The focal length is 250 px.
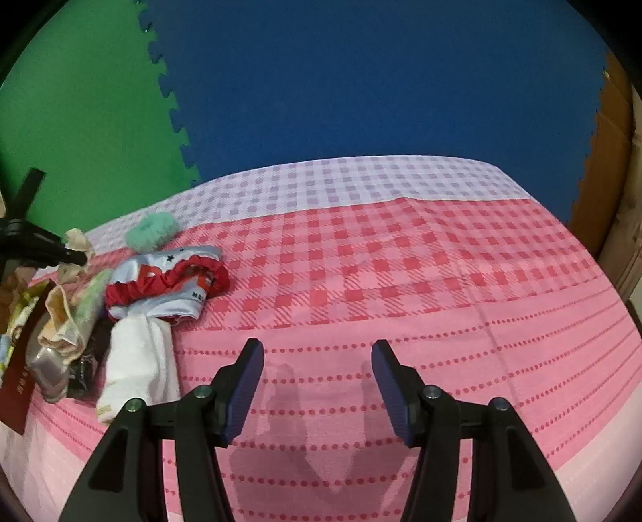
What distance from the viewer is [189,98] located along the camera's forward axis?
28.7cm

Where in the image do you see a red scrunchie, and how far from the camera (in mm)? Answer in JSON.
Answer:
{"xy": [181, 277], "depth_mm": 183}

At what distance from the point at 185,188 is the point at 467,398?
0.506 metres

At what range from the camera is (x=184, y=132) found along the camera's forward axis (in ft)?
1.082

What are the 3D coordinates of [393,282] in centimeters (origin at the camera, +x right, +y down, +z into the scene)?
(5.6, 0.5, 17.8)

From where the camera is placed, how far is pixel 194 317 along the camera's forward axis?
0.538 feet

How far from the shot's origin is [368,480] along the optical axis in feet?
0.292

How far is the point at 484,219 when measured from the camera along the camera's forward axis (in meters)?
0.228

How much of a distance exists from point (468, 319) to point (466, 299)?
0.018 m

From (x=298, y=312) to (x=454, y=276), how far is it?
123mm

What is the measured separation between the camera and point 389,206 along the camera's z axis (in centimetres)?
26.1

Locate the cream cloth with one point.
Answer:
[78, 238]

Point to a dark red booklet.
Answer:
(19, 386)

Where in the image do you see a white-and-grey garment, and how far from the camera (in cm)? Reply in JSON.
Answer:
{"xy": [168, 307], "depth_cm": 16.3}

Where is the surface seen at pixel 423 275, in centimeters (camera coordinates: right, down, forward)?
(8.2, -0.1, 17.8)

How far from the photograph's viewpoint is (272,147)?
364 mm

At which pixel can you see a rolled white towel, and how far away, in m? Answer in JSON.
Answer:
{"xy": [137, 361], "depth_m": 0.120}

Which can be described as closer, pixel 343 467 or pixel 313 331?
pixel 343 467

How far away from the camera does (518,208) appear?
240 mm

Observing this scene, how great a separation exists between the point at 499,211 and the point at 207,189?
428 millimetres

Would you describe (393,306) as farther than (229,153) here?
No

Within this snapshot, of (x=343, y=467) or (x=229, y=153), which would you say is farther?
(x=229, y=153)
